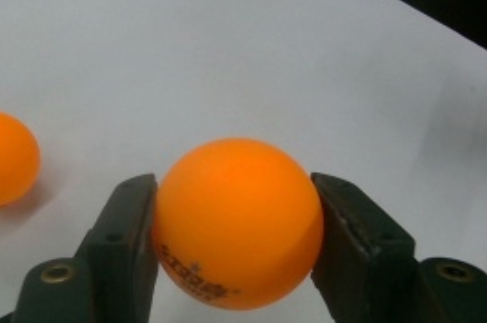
Operator: I'd like to know the width of the ball. Roughly is fine.
Robot: roughly 0.03 m
Operator: What distance is the ball from the camera at? Roughly is fine.
Robot: roughly 0.07 m
